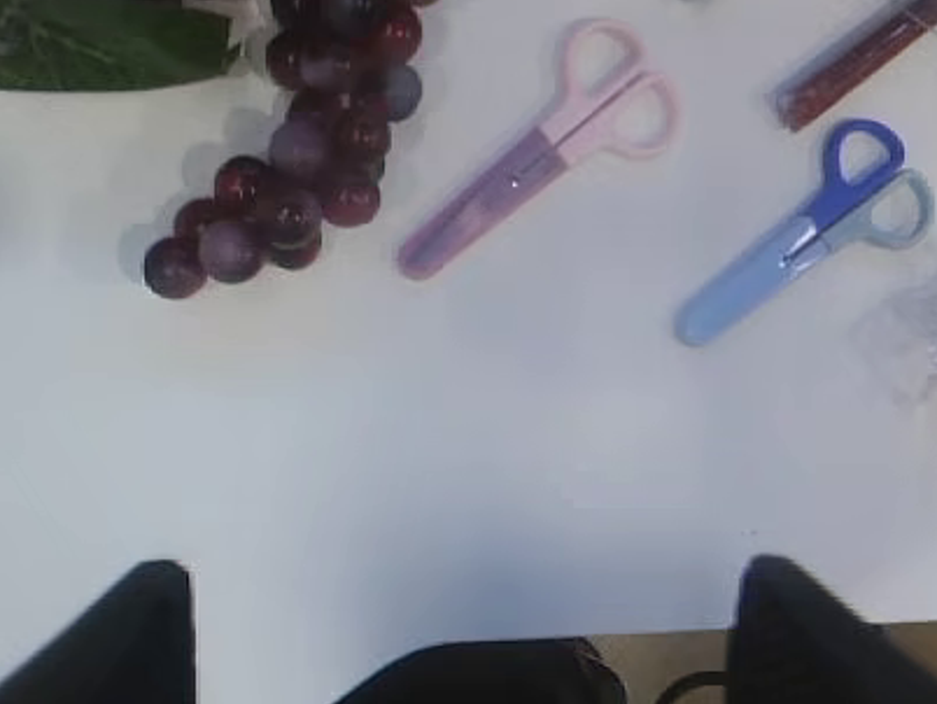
Question: If fog creeps into the image from the bottom edge, which of the green leaf or the grape seen at x=171, y=269 is swallowed first?
Answer: the grape

Question: Which of the green leaf or the grape seen at x=171, y=269 leaves more empty space between itself and the bottom of the image?
Answer: the green leaf

